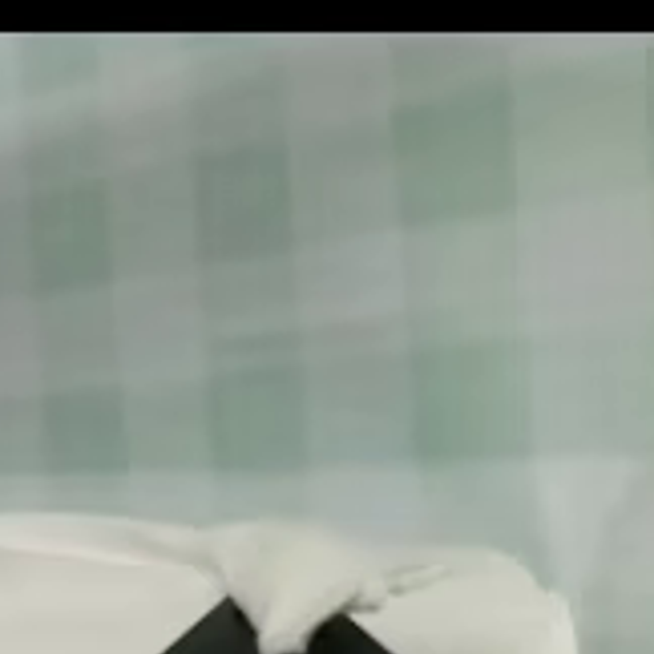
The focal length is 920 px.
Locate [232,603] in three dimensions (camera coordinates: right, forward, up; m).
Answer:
(-0.018, 0.172, -0.053)

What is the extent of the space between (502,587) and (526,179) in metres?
0.131

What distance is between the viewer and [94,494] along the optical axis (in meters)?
0.365

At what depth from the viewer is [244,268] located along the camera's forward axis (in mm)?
342

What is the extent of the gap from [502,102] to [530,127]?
0.041 feet

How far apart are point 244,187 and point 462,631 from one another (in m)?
0.174

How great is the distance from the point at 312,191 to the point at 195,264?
5.3cm

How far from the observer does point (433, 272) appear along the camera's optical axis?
0.314m

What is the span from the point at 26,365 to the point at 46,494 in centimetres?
5.5

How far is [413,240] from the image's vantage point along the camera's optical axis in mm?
317

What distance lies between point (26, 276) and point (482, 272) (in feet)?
0.624

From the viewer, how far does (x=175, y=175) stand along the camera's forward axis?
1.164 feet

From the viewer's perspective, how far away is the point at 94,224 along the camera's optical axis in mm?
369

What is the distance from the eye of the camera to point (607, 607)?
28.8 centimetres

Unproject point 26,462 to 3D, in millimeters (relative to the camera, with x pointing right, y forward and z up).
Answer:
(-126, 379, -57)

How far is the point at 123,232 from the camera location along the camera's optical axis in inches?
14.30

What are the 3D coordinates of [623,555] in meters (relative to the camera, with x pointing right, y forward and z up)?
(0.091, 0.287, -0.070)

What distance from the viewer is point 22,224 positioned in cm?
38.3
